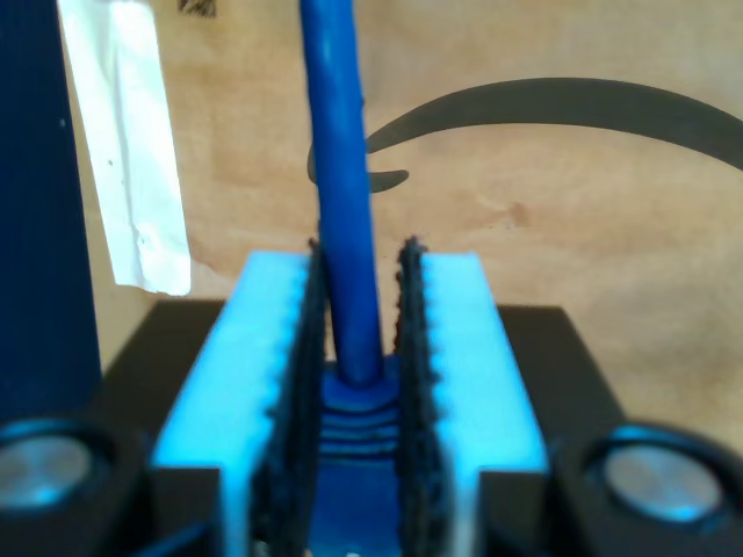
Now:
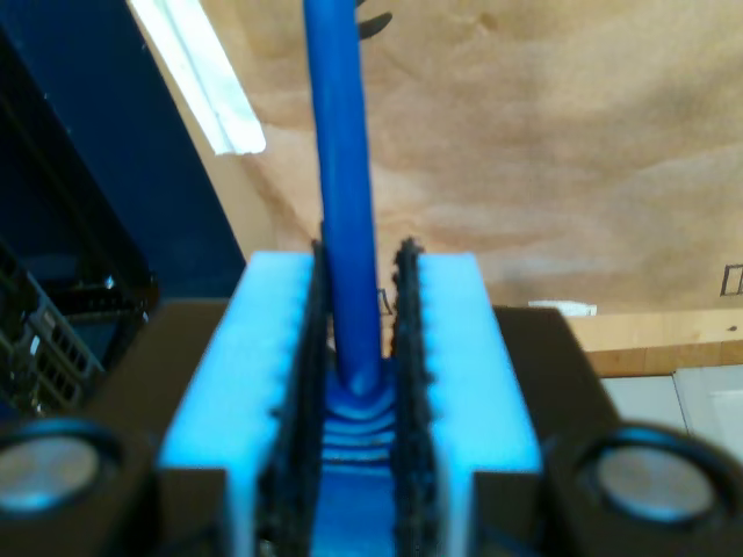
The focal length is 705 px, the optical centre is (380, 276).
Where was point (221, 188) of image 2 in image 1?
[107, 327]
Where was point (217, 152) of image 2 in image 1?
[118, 281]
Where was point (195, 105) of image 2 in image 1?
[110, 214]
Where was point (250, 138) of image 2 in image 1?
[171, 276]
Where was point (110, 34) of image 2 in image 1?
[23, 94]
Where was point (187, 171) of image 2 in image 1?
[66, 293]
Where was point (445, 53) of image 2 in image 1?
[457, 237]
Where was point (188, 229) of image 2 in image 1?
[40, 365]
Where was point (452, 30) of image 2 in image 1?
[474, 213]
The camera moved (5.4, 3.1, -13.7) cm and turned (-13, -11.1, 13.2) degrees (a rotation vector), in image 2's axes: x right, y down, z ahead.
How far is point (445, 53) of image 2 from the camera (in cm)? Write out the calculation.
Match in image 1: (457, 237)
Lens distortion: small
Without the rotation = (457, 237) rotated by (13, 11.1, -13.2) degrees = (574, 33)
Shift in x = 574 − 445 = 129 px
Pixels from centre = 574 − 380 = 194 px
Depth = (focal length × move right − pixels from centre × move ahead) ÷ shift = (705 × 5.4 − 194 × (-13.7)) ÷ 129 = (3807 − (-2657.8)) ÷ 129 = 6464.8 ÷ 129 = 50.1 cm
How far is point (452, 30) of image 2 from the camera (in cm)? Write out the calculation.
Match in image 1: (474, 213)
Lens distortion: small
Without the rotation = (474, 213) rotated by (13, 11.1, -13.2) degrees = (588, 0)
Shift in x = 588 − 452 = 136 px
Pixels from centre = 588 − 380 = 208 px
Depth = (focal length × move right − pixels from centre × move ahead) ÷ shift = (705 × 5.4 − 208 × (-13.7)) ÷ 136 = (3807 − (-2849.6)) ÷ 136 = 6656.6 ÷ 136 = 48.9 cm
